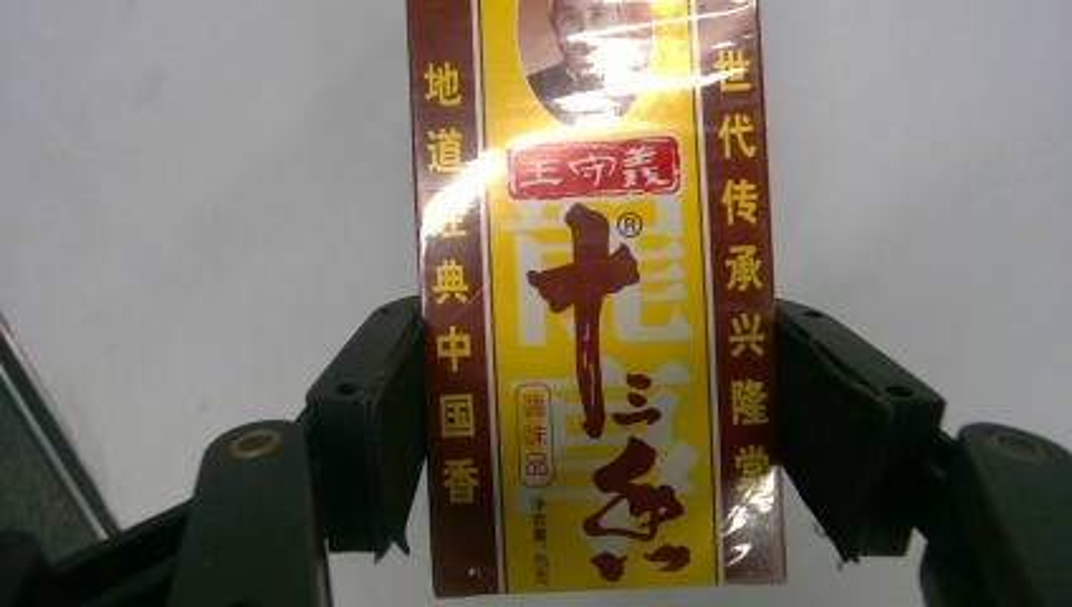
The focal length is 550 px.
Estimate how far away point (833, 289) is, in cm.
13.3
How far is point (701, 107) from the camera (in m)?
0.081
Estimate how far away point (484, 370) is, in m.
0.082
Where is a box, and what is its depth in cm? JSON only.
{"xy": [590, 125], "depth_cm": 8.1}
